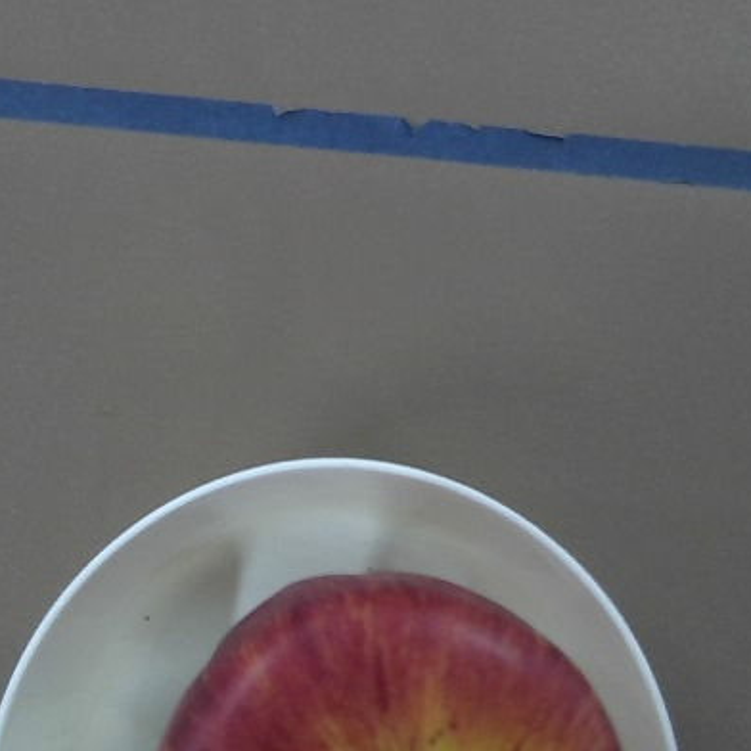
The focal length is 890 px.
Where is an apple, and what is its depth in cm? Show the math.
Pixel: (370, 692)
Edge pixels: (186, 692), (592, 692)
Span in pixels = 592 - 186 = 406 px
Real span ~ 6.9 cm
Distance = focal length * real span / span in pixels = 890 * 6.9 / 406 = 15.1 cm
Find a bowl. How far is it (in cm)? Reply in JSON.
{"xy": [129, 635], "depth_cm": 18.0}
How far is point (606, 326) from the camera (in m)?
0.20
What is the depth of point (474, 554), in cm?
18.1
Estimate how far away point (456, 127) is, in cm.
20.8
